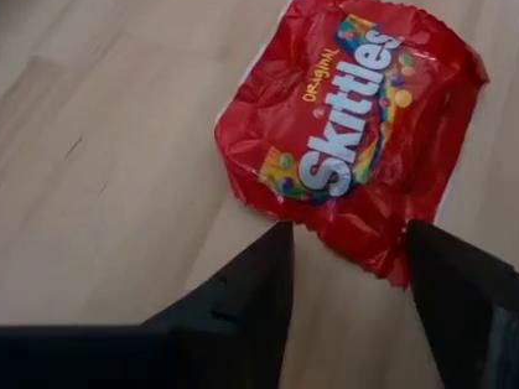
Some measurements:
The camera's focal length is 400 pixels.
> Say the depth of the glossy red candy packet at [346, 117].
Roughly 10.9 centimetres from the viewpoint.
> I'm about to grab the glossy red candy packet at [346, 117]. How wide is it?
6.8 centimetres, roughly.
